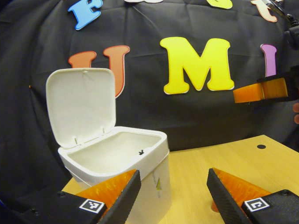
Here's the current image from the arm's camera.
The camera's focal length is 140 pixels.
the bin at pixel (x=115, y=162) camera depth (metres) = 0.394
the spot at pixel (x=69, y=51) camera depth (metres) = 0.582
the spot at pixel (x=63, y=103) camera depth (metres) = 0.261
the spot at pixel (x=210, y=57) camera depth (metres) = 0.567
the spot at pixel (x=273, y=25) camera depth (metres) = 0.459
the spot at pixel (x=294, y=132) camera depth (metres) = 0.585
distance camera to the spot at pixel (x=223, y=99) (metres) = 0.599
